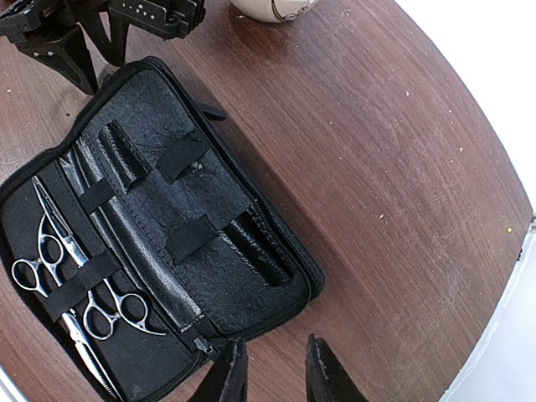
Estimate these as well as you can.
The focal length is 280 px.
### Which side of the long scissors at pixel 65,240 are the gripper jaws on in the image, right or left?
right

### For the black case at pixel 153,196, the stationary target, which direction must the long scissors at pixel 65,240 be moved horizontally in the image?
right

